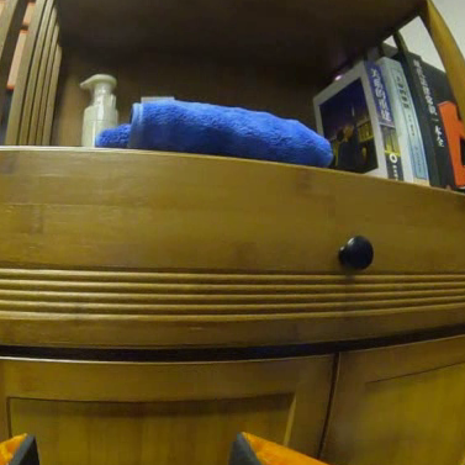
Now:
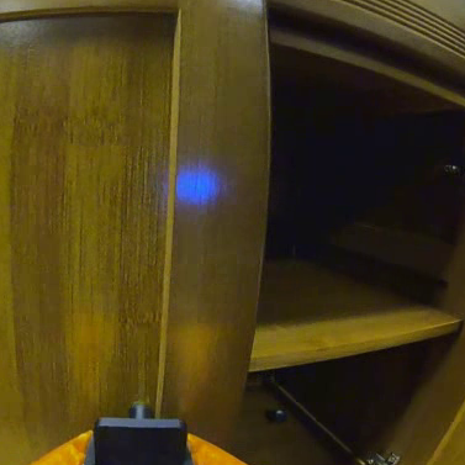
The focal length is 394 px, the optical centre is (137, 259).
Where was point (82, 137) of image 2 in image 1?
hidden
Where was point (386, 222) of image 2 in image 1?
hidden
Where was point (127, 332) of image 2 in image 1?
out of view
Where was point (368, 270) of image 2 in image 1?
hidden
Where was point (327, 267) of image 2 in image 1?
hidden
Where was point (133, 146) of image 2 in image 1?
hidden
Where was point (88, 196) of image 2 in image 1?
out of view
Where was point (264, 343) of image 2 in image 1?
out of view
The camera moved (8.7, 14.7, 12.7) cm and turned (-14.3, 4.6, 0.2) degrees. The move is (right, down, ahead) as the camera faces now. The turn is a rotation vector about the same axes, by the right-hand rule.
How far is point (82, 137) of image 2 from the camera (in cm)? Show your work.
In image 1: hidden, so can't triangulate
Estimated depth ≈ 13.9 cm
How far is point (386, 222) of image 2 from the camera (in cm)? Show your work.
In image 1: hidden, so can't triangulate
Estimated depth ≈ 35.9 cm
